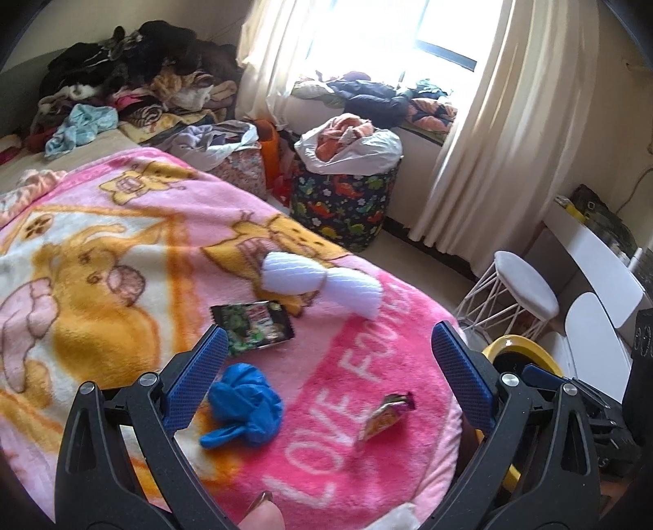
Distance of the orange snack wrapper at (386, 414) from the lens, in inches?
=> 7.6 inches
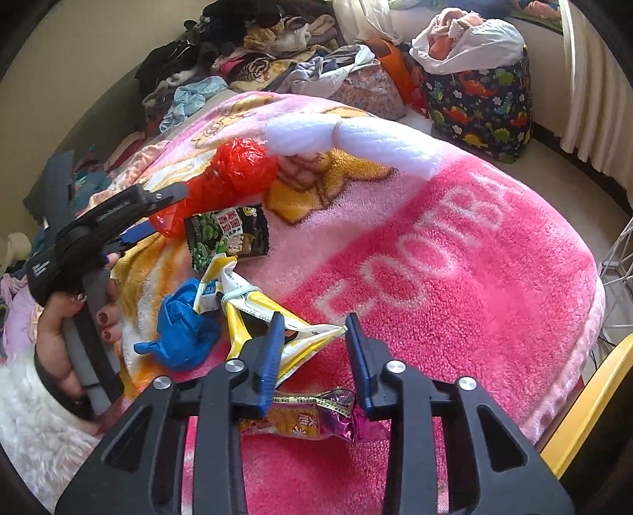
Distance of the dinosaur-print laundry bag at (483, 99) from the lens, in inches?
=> 22.7 inches
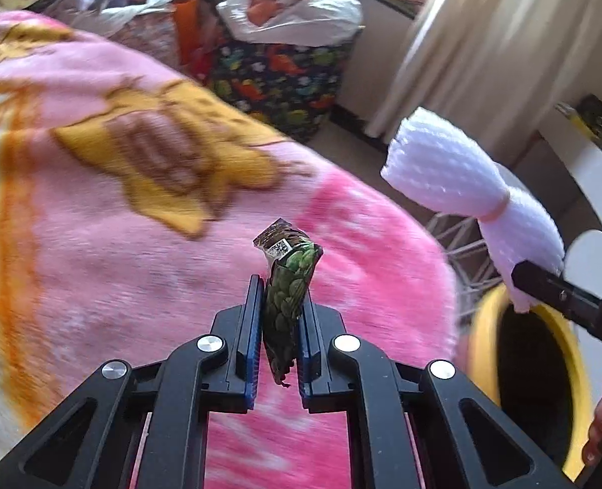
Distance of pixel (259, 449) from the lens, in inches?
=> 5.3 inches
